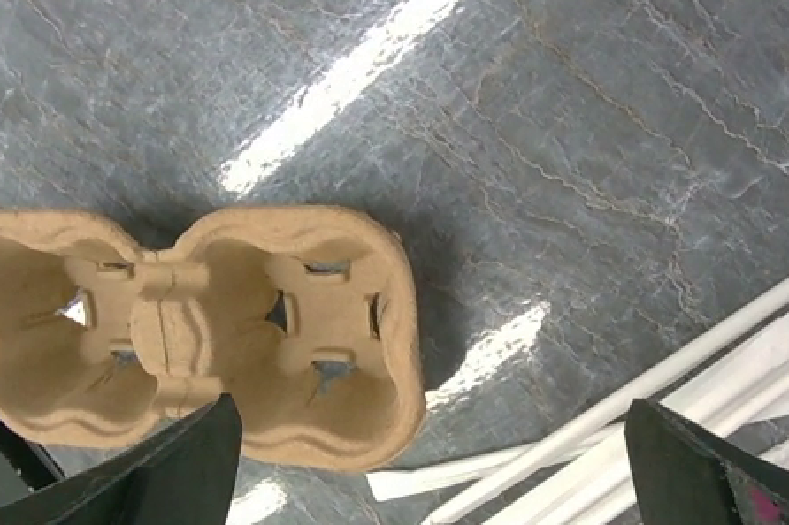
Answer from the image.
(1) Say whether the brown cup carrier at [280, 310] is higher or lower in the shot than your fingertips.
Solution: Higher
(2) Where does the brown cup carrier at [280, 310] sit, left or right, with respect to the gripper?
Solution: Left
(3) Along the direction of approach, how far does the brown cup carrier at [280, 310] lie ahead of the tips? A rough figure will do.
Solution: 12 cm
